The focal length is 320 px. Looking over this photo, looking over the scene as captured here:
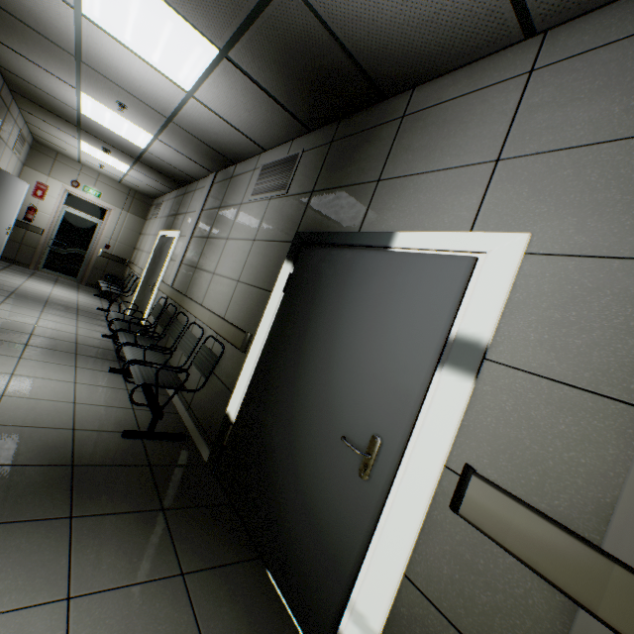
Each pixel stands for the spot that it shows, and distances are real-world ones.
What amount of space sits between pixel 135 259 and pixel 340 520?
994cm

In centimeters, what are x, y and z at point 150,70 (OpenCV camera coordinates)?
(-171, -251, 324)

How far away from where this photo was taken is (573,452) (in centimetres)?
107

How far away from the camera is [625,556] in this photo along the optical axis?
2.96 ft

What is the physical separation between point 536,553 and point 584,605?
15cm

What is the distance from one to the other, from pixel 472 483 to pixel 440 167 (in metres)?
1.65

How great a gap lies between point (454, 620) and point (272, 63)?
351cm

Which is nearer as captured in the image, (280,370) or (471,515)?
(471,515)

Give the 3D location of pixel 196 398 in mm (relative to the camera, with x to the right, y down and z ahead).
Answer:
(-1287, 874, 3391)

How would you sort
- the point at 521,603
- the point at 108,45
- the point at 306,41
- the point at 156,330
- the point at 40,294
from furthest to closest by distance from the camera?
the point at 40,294
the point at 156,330
the point at 108,45
the point at 306,41
the point at 521,603

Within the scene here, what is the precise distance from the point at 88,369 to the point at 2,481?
217 cm

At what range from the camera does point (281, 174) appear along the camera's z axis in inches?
135

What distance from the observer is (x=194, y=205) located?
5.98 m

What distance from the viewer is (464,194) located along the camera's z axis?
168cm

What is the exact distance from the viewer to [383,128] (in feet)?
7.77

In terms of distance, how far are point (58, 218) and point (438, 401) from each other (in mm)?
11552

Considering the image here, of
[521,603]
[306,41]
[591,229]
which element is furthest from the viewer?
[306,41]

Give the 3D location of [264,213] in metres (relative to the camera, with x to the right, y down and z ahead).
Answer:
(-0.59, -1.15, 3.52)

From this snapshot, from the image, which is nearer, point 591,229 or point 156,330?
point 591,229

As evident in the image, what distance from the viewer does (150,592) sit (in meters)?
1.53

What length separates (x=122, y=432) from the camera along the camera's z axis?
9.09 ft

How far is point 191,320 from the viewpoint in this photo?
4.23 m

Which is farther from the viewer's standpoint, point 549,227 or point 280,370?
point 280,370
